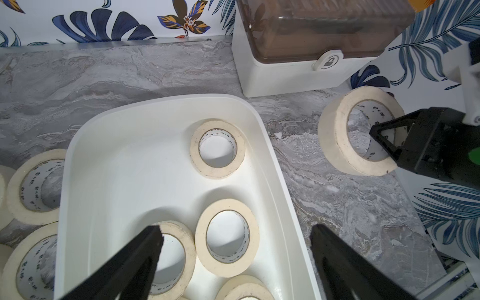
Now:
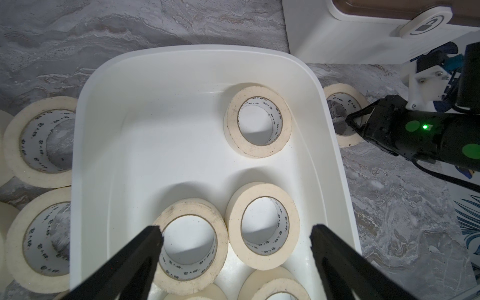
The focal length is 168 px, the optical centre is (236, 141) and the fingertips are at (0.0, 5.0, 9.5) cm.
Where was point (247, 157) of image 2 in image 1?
[211, 179]
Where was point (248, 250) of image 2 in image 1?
[214, 260]
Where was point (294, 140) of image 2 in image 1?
[251, 160]
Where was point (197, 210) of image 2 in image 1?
[166, 229]
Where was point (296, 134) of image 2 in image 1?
[252, 154]
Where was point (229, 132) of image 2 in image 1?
[192, 160]
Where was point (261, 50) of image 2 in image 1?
[210, 95]
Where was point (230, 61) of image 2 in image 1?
[186, 105]
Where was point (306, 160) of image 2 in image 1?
[261, 175]
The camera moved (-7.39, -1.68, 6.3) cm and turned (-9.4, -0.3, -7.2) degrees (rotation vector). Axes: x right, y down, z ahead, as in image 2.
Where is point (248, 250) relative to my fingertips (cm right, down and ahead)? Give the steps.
In image 1: (214, 260)
Lens distortion: small
Corrected for the turn = (214, 260) rotated by (9.4, 0.3, 7.2) degrees = (205, 219)
Shift in x = 205 - 248 = -43 px
Pixels from centre = 205 - 236 = -31 px
Depth = (focal length * move right - pixels from centre * move ahead) / shift = (168 * (-7.39) - (-31) * 6.3) / (-43) = (-1241.52 - (-195.3)) / (-43) = -1046.22 / (-43) = 24.3 cm
Right of the camera ≈ 1.8 cm
Down from the camera ≈ 14.9 cm
Offset = (right, down, depth) - fingertips = (1.8, 14.9, 24.3) - (0.0, 5.0, 9.5) = (1.8, 9.9, 14.8) cm
Between the fingers? no
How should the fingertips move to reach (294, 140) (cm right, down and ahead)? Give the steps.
In image 1: (251, 160)
Lens distortion: small
Corrected for the turn = (251, 160) rotated by (9.4, 0.3, 7.2) degrees = (251, 134)
Shift in x = 251 - 294 = -43 px
Pixels from centre = 251 - 236 = 15 px
Depth = (focal length * move right - pixels from centre * move ahead) / shift = (168 * (-7.39) - 15 * 6.3) / (-43) = (-1241.52 - 94.5) / (-43) = -1336.02 / (-43) = 31.1 cm
Right of the camera = (x - centre x) * depth / focal length = (294 - 236) * 31.1 / 168 = 10.7 cm
Down from the camera = (y - centre y) * depth / focal length = (140 - 141) * 31.1 / 168 = -0.2 cm
Offset = (right, down, depth) - fingertips = (10.7, -0.2, 31.1) - (0.0, 5.0, 9.5) = (10.7, -5.2, 21.6) cm
Between the fingers? no
